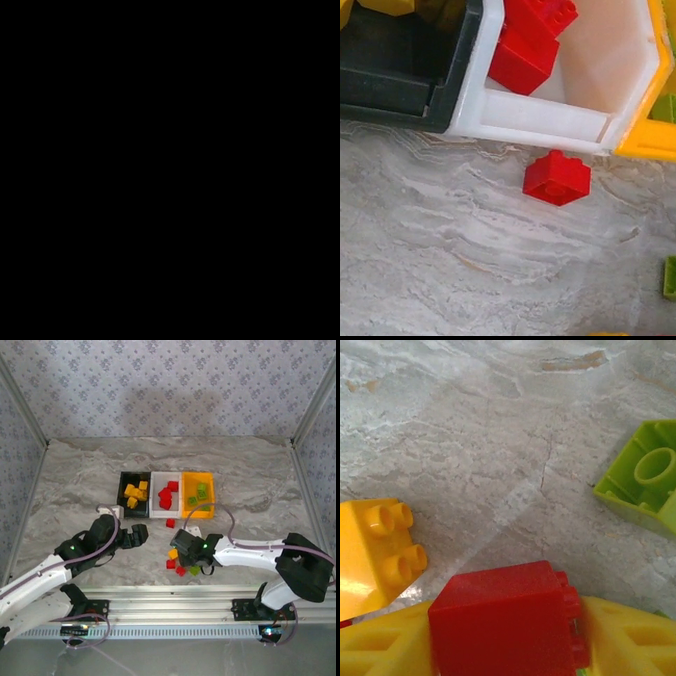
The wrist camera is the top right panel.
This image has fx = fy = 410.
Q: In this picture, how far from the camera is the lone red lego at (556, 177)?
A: About 252mm.
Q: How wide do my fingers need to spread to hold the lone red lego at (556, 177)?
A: About 44mm.
